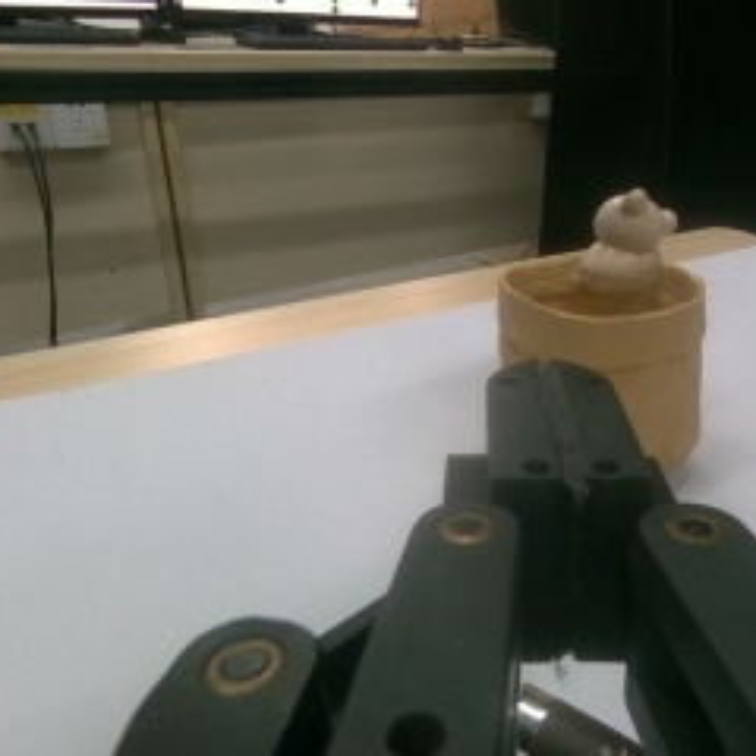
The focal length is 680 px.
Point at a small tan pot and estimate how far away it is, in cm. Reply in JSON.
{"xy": [631, 338], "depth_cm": 22.3}
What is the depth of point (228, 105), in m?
1.30
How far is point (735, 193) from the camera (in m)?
1.31
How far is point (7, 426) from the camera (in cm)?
28.4
